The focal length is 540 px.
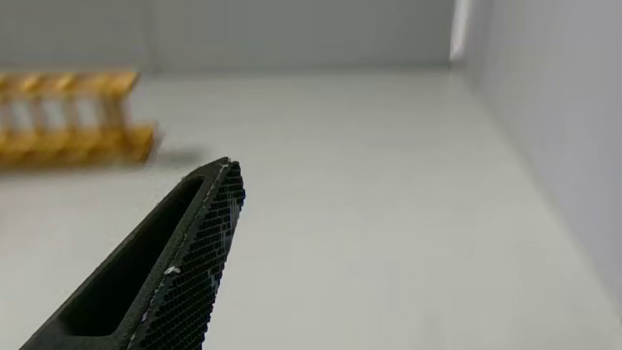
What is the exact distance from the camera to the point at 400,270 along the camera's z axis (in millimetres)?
437

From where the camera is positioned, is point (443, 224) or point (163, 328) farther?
point (443, 224)

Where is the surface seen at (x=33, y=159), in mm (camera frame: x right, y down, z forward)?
(-264, -14, 578)

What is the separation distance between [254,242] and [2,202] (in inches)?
9.39

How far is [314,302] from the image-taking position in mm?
413

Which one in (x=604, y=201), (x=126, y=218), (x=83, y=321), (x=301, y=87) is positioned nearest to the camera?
(x=83, y=321)

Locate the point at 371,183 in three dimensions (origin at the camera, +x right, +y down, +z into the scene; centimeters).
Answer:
(6.2, 0.9, 54.5)

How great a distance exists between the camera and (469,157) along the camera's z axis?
0.578 metres

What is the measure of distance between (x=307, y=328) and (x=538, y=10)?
1.208 feet

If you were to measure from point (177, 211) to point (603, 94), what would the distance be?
392mm

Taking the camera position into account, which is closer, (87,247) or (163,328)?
(163,328)

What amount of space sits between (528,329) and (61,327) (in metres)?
0.362

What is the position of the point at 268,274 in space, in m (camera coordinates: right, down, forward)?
(-0.032, 0.080, 0.444)

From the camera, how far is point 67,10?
70.9 centimetres

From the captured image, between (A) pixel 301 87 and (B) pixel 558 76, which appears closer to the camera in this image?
(B) pixel 558 76

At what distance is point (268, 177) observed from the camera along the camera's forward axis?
560 mm

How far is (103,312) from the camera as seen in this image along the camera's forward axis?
92mm

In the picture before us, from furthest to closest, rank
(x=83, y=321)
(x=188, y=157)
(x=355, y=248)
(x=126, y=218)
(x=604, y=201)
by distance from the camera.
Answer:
(x=188, y=157) > (x=126, y=218) > (x=355, y=248) > (x=604, y=201) > (x=83, y=321)

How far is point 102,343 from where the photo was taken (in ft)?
0.266

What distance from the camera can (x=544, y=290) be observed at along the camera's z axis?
408mm

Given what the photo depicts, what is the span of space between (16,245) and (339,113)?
1.163 ft

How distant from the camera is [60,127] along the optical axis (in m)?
0.641

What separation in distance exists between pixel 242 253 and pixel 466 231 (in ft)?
0.647
